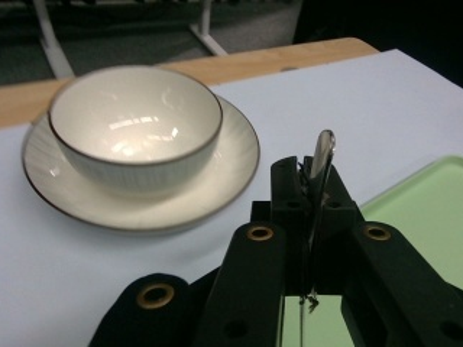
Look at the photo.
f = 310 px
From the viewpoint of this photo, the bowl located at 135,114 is 25.6 centimetres away.
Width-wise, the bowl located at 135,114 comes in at 10.8 centimetres.
